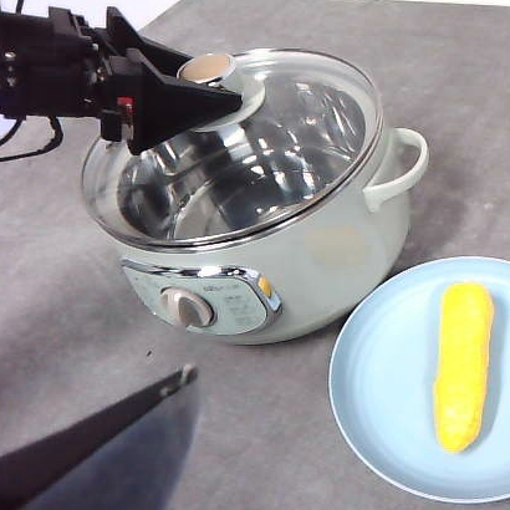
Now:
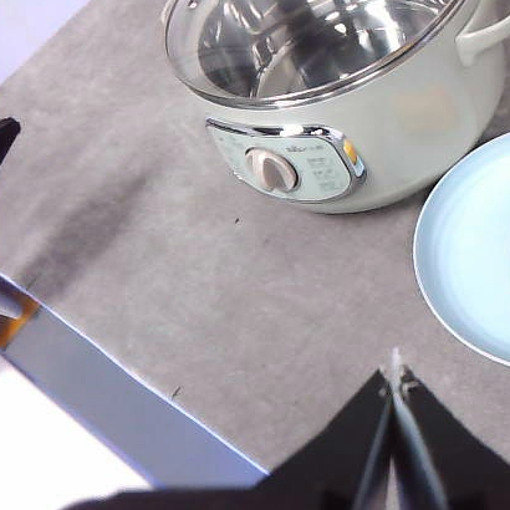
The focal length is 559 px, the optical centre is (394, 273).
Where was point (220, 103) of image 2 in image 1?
[137, 247]
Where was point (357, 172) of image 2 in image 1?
[273, 306]
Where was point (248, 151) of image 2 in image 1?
[163, 290]
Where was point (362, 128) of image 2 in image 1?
[278, 267]
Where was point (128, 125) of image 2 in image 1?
[39, 255]
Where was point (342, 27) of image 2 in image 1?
[259, 169]
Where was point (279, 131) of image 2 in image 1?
[196, 272]
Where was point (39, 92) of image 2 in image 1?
out of view
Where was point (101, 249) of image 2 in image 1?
out of view
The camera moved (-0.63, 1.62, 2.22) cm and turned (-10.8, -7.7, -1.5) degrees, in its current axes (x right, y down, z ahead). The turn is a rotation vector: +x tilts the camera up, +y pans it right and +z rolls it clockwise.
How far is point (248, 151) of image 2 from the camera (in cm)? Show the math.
Same point in image 1: (163, 290)
Lens distortion: small
Corrected for the turn = (163, 290) rotated by (10.8, 7.7, 1.5) degrees = (246, 180)
Shift in y = 180 - 151 = 29 px
Pixels from centre = 180 - 273 = -93 px
Depth = (focal length · move down - pixels from centre · move ahead) / shift = (559 · 1.62 - (-93) · 2.22) / 29 = (905.58 - (-206.46)) / 29 = 1112.04 / 29 = 38.3 cm
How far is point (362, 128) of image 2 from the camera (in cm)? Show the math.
Same point in image 1: (278, 267)
Lens distortion: small
Corrected for the turn = (278, 267) rotated by (10.8, 7.7, 1.5) degrees = (355, 159)
Shift in y = 159 - 128 = 31 px
Pixels from centre = 159 - 273 = -114 px
Depth = (focal length · move down - pixels from centre · move ahead) / shift = (559 · 1.62 - (-114) · 2.22) / 31 = (905.58 - (-253.08)) / 31 = 1158.66 / 31 = 37.4 cm
